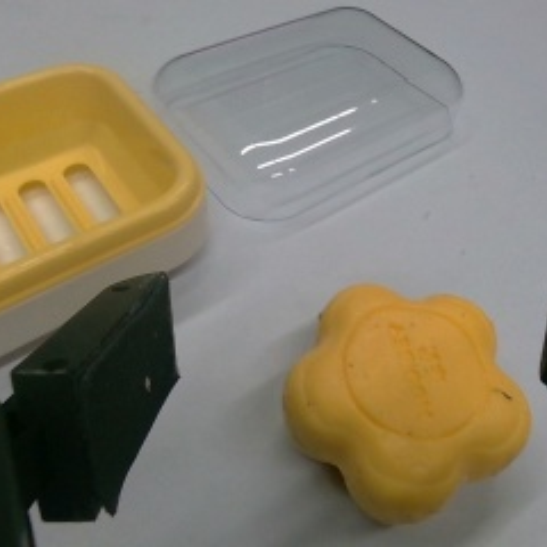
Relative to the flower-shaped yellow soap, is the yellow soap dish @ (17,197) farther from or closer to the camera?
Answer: Farther
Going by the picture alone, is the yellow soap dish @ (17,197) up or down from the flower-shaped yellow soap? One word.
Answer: Up
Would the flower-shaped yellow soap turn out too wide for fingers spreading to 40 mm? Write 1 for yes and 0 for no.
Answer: 1
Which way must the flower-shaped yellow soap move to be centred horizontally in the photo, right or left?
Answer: Left
